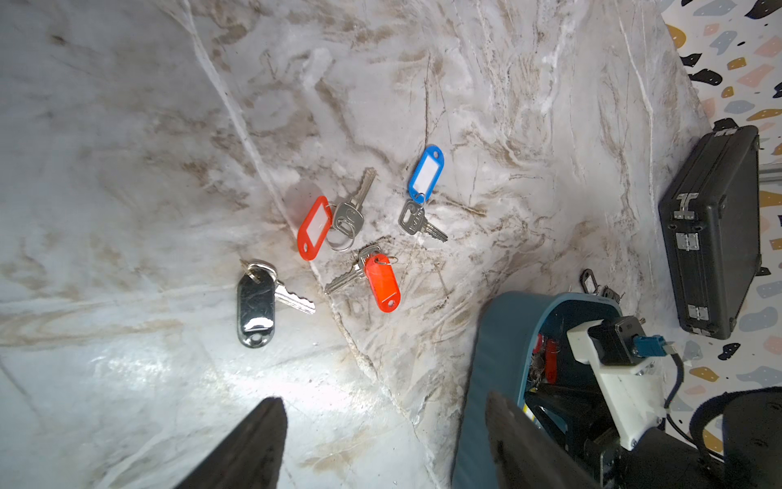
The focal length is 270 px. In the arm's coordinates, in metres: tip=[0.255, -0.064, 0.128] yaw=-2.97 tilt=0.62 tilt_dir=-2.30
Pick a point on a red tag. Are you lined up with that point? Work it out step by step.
Red tag: at (313, 230)
Spot straight below the gripper: (307, 314)
Gap right in the image ≈ 0.000 m
Gap up in the image ≈ 0.057 m
Image right, in the arm's axes = (cos(yaw), sin(yaw)) = (cos(-2.97), sin(-2.97)) = (-0.985, -0.171)
Image up, in the arm's axes = (-sin(yaw), cos(yaw)) = (0.171, -0.985)
Move = gap right × image right + gap up × image up = 0.000 × (-0.985, -0.171) + 0.057 × (0.171, -0.985) = (0.010, -0.056) m
Target = tip + move = (0.255, -0.064) + (0.010, -0.056) = (0.265, -0.120) m
Length of the move = √(0.010² + (-0.056)²) = 0.057 m
Lined up (within 0.02 m)? 0.057 ≥ 0.02, so no
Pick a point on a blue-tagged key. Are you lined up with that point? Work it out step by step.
Blue-tagged key: at (433, 161)
Spot straight below the gripper: (307, 314)
Gap right in the image ≈ 0.104 m
Gap up in the image ≈ 0.107 m
Image right, in the arm's axes = (cos(yaw), sin(yaw)) = (cos(-2.97), sin(-2.97)) = (-0.985, -0.171)
Image up, in the arm's axes = (-sin(yaw), cos(yaw)) = (0.171, -0.985)
Move = gap right × image right + gap up × image up = 0.104 × (-0.985, -0.171) + 0.107 × (0.171, -0.985) = (-0.084, -0.123) m
Target = tip + move = (0.255, -0.064) + (-0.084, -0.123) = (0.171, -0.187) m
Length of the move = √((-0.084)² + (-0.123)²) = 0.149 m
Lined up (within 0.02 m)? 0.149 ≥ 0.02, so no
